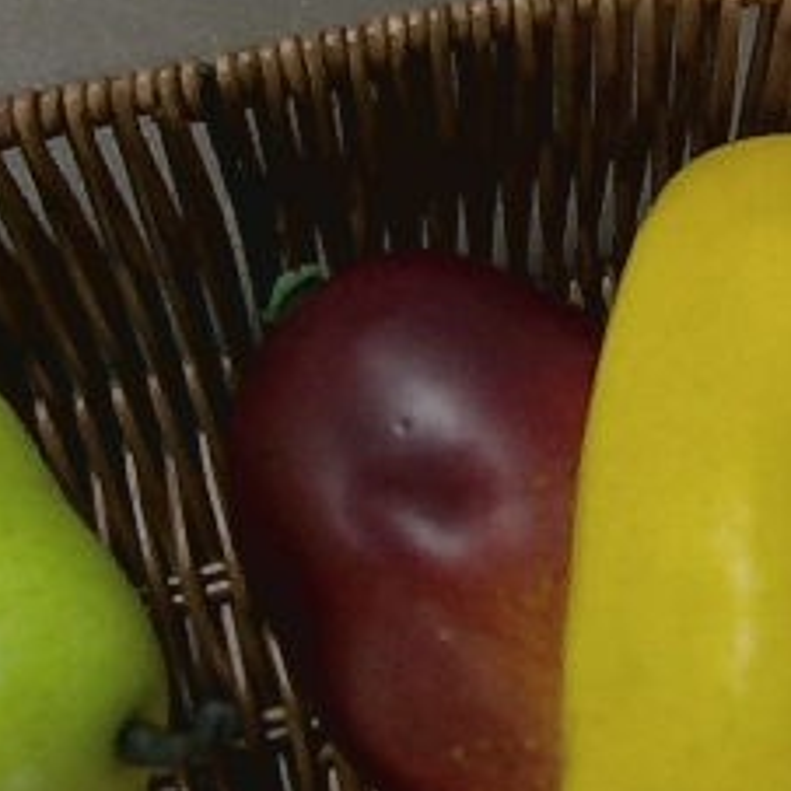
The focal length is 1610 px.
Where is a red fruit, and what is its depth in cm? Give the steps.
Location: (407, 425)
Endpoints: (381, 782), (426, 252)
Size in pixels = sqrt((426 - 381)**2 + (782 - 252)**2) = 532 px
Actual size ~ 6.7 cm
Depth = focal length * actual size / size in pixels = 1610 * 6.7 / 532 = 20.3 cm
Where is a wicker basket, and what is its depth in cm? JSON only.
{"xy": [85, 239], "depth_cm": 23.5}
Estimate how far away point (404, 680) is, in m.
0.193
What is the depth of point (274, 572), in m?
0.203
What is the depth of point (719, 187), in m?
0.184
